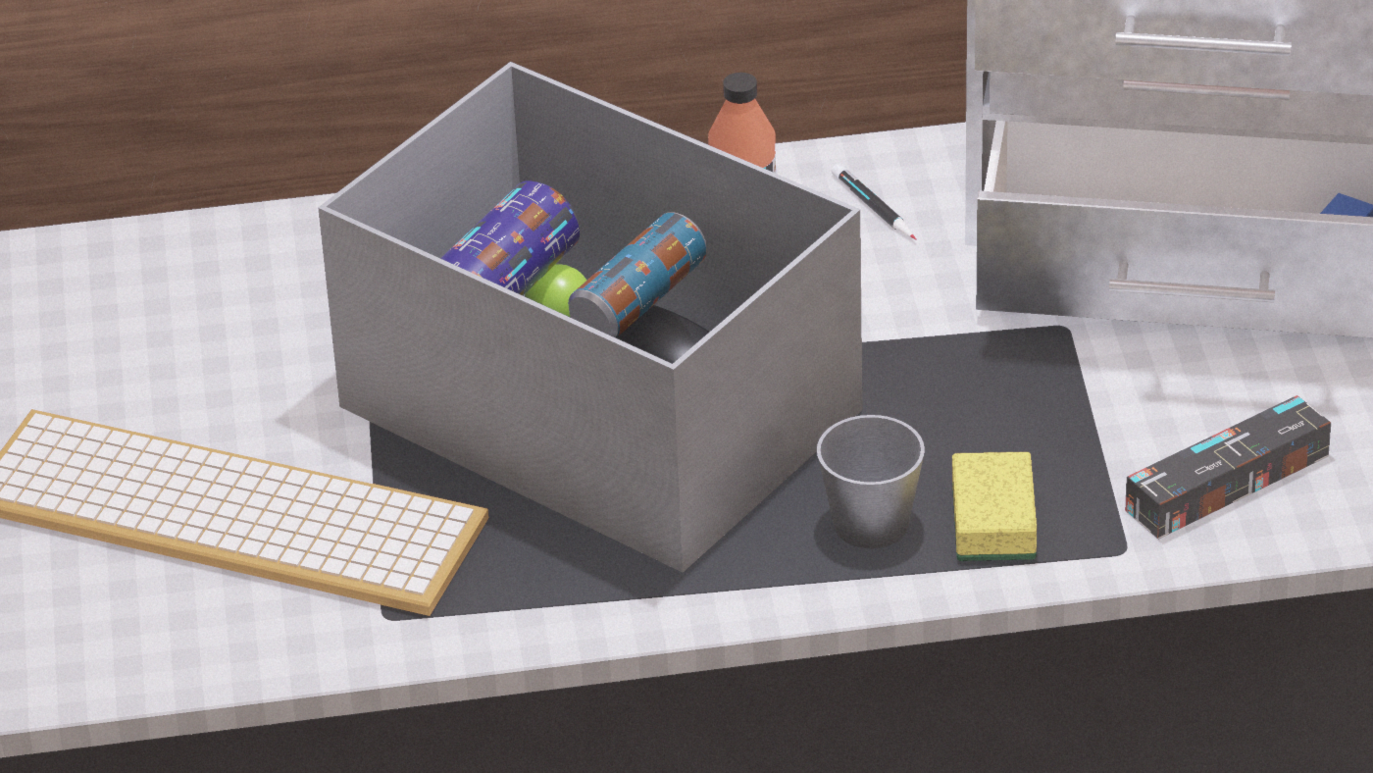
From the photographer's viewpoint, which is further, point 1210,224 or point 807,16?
point 807,16

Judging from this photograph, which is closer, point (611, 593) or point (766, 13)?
point (611, 593)

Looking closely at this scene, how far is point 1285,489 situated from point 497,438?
0.673 m

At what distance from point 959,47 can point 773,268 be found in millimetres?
576

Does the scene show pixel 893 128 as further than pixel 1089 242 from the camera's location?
Yes

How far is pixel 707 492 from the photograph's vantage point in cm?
363.1

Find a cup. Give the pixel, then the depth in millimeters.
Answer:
(871,478), 3696 millimeters

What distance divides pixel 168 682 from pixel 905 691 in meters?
1.103

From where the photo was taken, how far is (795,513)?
370.1cm

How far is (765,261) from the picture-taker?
3770 mm

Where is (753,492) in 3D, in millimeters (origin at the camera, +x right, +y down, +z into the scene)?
(57, 90, 3697)

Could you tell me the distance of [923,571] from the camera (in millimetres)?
3638

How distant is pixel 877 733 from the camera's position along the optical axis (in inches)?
173.58

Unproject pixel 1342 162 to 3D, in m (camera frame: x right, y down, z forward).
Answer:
(0.593, -0.203, 3.934)

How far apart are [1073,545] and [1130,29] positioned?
17.13 inches

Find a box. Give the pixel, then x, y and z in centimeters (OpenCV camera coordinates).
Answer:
[1227,466], at (45.7, 6.7, 367.1)

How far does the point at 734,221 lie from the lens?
3.767m

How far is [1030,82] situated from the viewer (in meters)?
3.843

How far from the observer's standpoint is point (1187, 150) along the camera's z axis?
395.2cm
